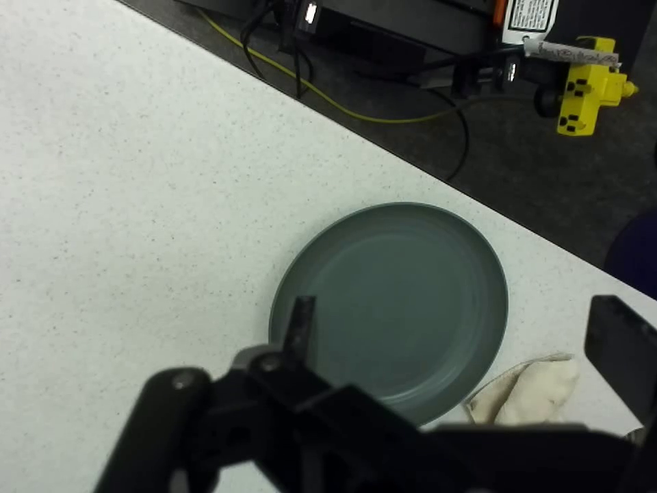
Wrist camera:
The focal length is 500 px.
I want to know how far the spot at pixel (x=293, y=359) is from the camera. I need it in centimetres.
11.9
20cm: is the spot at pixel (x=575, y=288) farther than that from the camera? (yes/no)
Yes
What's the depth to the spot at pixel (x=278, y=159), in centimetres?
46.9
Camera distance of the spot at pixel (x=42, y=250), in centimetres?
45.3
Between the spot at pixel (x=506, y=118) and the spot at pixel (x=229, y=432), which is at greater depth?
spot at pixel (x=506, y=118)
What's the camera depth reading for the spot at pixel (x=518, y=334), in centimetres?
57.5
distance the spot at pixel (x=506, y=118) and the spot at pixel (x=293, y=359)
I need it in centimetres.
139.0
